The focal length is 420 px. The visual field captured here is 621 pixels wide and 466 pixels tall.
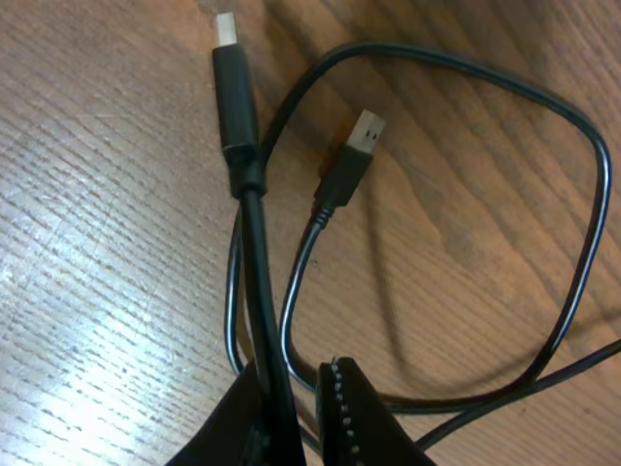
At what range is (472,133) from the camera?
15.9cm

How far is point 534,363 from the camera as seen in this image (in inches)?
7.68

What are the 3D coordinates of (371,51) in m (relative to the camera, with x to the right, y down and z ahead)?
(0.021, -0.061, 0.142)

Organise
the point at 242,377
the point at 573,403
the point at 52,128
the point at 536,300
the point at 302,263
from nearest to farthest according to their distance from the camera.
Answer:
the point at 242,377 < the point at 52,128 < the point at 302,263 < the point at 536,300 < the point at 573,403

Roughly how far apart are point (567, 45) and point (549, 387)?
0.497 ft

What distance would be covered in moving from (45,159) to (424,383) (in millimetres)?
170

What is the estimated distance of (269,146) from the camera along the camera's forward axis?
14.3cm

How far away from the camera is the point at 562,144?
168 millimetres

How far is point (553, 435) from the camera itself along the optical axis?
211mm

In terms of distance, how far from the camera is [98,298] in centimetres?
14.6

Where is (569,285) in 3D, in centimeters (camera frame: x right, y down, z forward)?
(11.5, 2.3, 18.8)

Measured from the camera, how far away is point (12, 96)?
124mm

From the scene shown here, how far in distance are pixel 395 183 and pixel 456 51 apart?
0.051 m

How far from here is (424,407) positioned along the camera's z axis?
0.618ft

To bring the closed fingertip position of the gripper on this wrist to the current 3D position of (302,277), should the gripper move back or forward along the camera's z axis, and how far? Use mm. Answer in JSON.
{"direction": "forward", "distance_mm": 64}

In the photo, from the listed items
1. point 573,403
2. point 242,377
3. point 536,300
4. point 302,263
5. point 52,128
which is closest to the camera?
point 242,377

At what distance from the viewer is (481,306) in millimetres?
180

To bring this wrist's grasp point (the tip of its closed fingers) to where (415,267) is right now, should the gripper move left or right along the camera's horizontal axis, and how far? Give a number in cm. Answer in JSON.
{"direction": "right", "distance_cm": 4.5}

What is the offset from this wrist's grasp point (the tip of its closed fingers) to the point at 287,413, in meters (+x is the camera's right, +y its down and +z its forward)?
(-0.001, -0.001, -0.019)

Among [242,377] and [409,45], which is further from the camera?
[409,45]

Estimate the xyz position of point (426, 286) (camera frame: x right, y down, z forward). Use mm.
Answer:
(47, 22, 172)

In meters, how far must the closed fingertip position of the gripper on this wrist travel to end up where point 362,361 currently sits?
0.086

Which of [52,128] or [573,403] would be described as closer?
[52,128]

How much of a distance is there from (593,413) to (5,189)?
0.899 feet

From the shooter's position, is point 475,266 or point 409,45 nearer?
point 409,45

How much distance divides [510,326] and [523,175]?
0.220 ft
